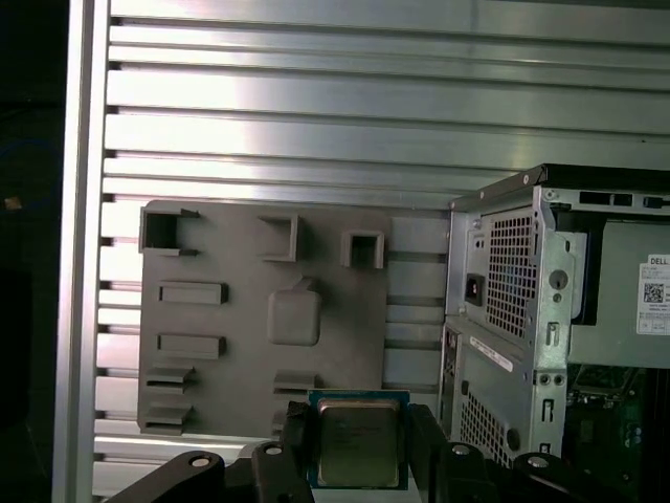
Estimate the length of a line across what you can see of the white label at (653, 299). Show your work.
Physical size ≈ 4.2 cm
Opposite edges: (653, 255), (653, 334)
Size in pixels = 334 − 255 = 79 px
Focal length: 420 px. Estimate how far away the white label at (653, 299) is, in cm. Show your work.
Depth = focal length × physical size ÷ size in pixels = 420 × 4.2 ÷ 79 = 22.3 cm
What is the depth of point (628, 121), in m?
0.37
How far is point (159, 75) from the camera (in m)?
0.37
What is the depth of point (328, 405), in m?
0.15
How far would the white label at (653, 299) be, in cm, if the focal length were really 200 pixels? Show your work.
Depth = focal length × physical size ÷ size in pixels = 200 × 4.2 ÷ 79 = 10.6 cm
